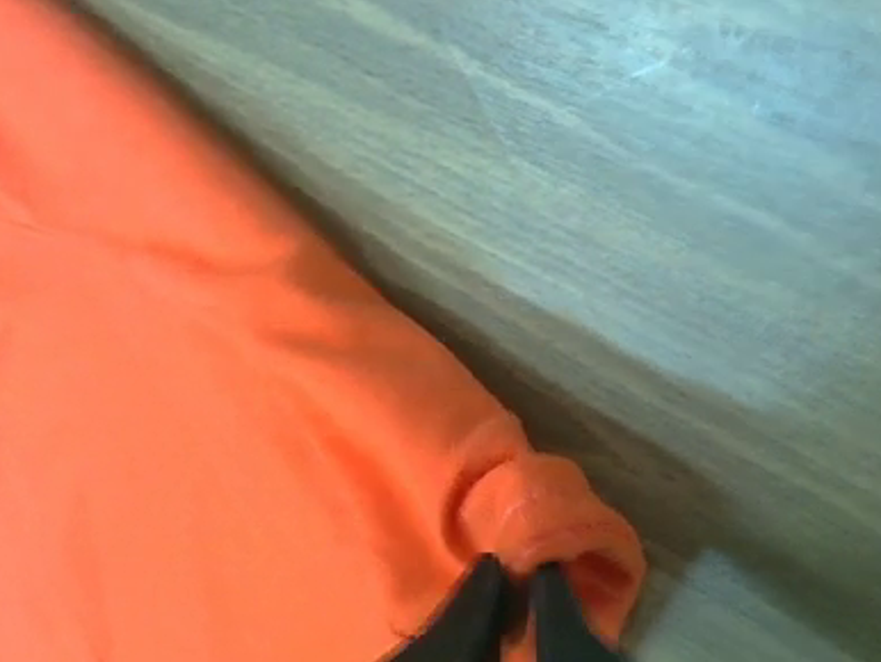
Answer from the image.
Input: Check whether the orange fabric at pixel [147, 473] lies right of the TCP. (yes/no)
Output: No.
